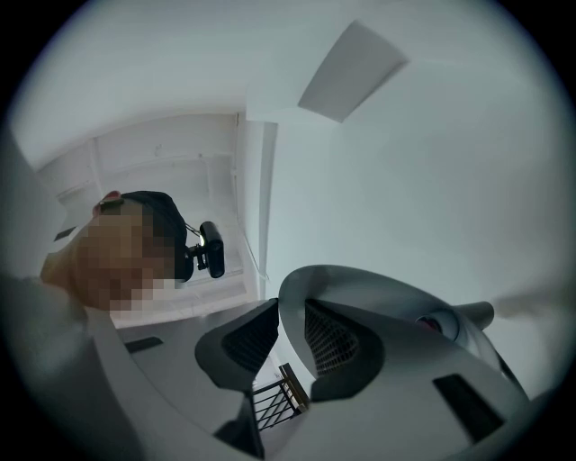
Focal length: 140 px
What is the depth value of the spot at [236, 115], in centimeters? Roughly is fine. 101 cm
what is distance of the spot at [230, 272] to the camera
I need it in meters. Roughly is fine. 2.54 m
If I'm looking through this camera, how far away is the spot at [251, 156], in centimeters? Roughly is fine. 83 cm
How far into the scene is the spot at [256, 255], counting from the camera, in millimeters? 1155 mm
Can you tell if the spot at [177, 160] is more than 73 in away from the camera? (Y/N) N
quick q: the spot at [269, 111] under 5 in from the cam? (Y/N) N
